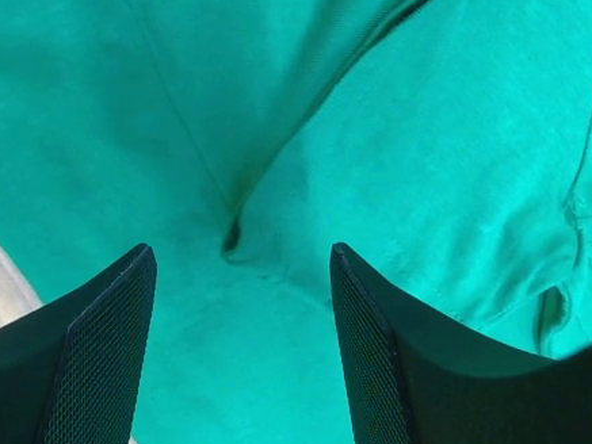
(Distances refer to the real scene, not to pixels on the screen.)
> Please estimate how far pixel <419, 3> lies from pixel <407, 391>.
approx 12.8 cm
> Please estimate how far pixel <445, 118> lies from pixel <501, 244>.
approx 6.1 cm
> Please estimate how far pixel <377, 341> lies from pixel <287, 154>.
approx 9.6 cm
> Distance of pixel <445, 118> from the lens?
Looks like 18.2 cm.
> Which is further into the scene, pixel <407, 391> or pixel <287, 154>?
Farther: pixel <287, 154>
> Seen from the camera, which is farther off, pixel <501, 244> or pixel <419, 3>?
That's pixel <501, 244>.
